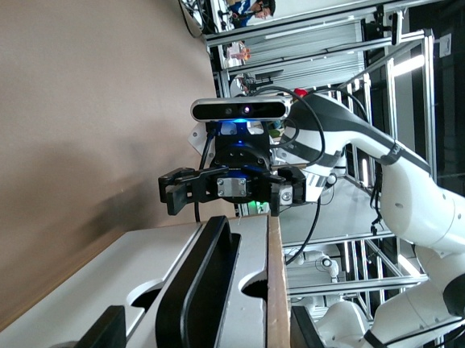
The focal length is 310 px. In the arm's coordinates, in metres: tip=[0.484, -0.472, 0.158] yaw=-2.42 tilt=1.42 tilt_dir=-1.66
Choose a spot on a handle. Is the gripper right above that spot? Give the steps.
Handle: at (202, 299)
Going straight down, the gripper lands at: (190, 316)
Error right in the image ≈ 0.020 m
Error up in the image ≈ 0.016 m
Image right, in the arm's axes = (cos(yaw), sin(yaw)) = (cos(-2.42), sin(-2.42)) = (-0.751, -0.661)
Image up, in the arm's axes = (-sin(yaw), cos(yaw)) = (0.661, -0.751)
Move = error right · image right + error up · image up = 0.020 · (-0.751, -0.661) + 0.016 · (0.661, -0.751) = (-0.004, -0.025) m
Target = tip + move = (0.484, -0.472) + (-0.004, -0.025) = (0.480, -0.497) m
Distance to move = √((-0.004)² + (-0.025)²) = 0.025 m
Lined up (within 0.02 m)? 0.025 ≥ 0.02, so no
